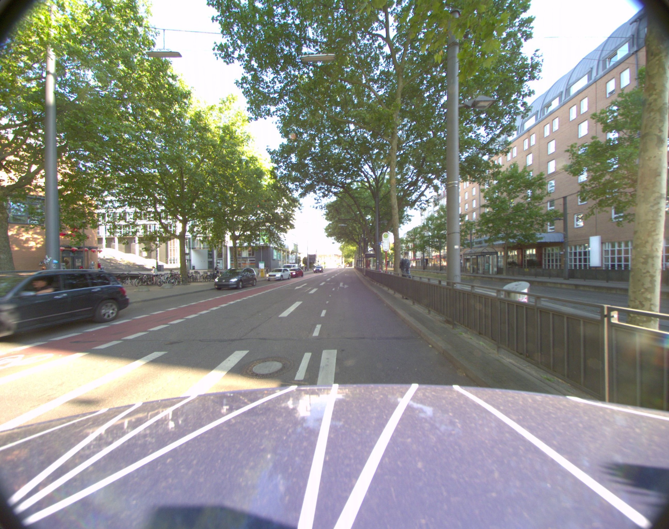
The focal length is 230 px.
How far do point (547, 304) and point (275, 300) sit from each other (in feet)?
39.2

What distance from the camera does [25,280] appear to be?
18.8 ft

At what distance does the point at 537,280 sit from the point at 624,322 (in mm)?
12797

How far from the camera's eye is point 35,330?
5505 mm

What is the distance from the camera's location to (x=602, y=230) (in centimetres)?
2662

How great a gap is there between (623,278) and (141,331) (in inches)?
948

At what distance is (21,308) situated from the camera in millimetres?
5284

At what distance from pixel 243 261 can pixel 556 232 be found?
2400 inches

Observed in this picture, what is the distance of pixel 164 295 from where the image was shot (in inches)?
554

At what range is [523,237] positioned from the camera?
25126mm

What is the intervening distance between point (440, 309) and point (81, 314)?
372 inches

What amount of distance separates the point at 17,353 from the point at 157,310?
479 cm

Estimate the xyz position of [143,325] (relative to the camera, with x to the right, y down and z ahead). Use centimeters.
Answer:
(-587, 179, 719)

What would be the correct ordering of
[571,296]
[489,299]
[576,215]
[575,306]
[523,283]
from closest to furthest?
[489,299]
[575,306]
[571,296]
[523,283]
[576,215]

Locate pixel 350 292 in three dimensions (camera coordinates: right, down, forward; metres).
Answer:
(0.86, 1.53, 14.01)

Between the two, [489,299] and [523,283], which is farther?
[523,283]

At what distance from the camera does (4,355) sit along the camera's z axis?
4943 millimetres

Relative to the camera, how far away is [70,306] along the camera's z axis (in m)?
6.18

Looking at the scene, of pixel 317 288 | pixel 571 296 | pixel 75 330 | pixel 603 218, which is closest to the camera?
pixel 75 330

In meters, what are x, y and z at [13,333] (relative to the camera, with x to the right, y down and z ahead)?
(-7.03, 1.45, 5.12)

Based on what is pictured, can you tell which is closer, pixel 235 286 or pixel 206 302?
pixel 206 302

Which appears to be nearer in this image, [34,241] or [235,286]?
[235,286]

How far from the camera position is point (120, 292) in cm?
770
